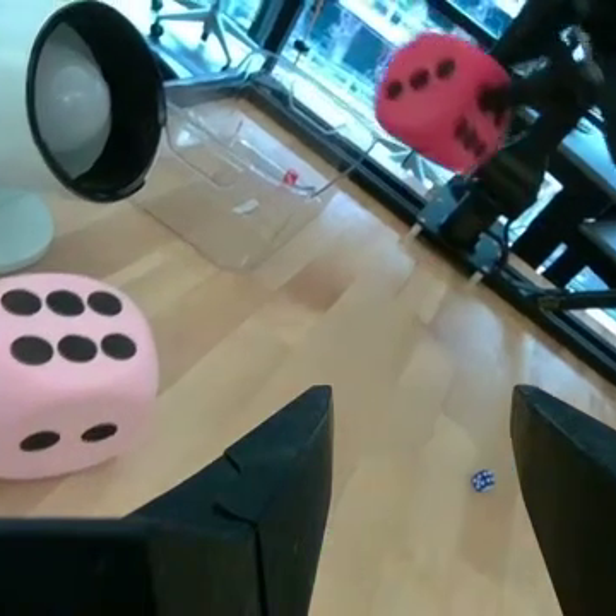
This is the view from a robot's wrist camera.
L/R of the pink die located at (43, 367) w.r.t. gripper ... left
the pink die located at (43, 367) z distance from camera (centimetres) ... 27.1
